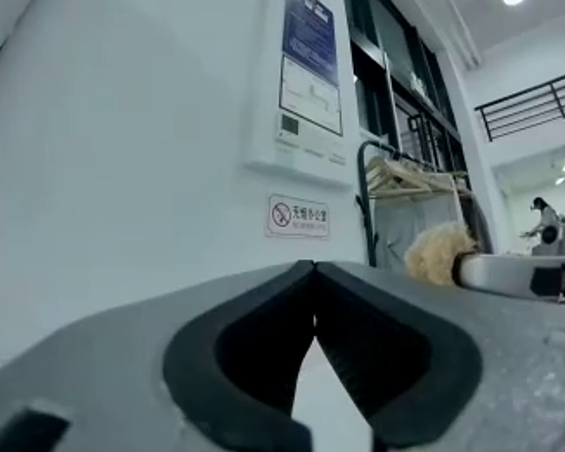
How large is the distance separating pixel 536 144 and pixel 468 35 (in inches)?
106.49

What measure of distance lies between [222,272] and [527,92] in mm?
6509

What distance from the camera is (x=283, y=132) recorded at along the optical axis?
69.8 cm

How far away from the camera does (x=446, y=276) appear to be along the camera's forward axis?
0.154 metres

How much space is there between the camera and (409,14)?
3070 mm

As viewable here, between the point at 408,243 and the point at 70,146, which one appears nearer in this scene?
the point at 70,146

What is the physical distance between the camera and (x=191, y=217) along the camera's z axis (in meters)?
0.566

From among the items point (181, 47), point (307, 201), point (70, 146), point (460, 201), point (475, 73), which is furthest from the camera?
point (475, 73)

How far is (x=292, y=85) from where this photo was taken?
73.4cm

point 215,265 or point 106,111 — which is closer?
point 106,111

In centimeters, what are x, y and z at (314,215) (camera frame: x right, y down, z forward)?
(9.8, -3.0, 81.7)

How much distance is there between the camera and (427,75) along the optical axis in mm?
3176

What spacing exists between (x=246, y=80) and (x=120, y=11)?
380mm

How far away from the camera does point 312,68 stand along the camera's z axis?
80.6cm

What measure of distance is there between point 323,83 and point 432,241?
2.808 feet

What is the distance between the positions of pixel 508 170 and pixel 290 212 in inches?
233.50

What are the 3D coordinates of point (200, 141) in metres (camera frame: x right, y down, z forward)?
(-0.195, -0.188, 0.577)

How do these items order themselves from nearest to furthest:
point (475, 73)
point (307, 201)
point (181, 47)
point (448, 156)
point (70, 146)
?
point (70, 146)
point (181, 47)
point (307, 201)
point (448, 156)
point (475, 73)

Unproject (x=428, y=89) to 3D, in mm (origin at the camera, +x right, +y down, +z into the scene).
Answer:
(2231, -1954, 3174)

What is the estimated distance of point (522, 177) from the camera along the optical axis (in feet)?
14.366

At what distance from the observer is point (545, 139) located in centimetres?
352.6

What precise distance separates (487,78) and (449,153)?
10.866 ft

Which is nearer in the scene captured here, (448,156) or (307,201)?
(307,201)
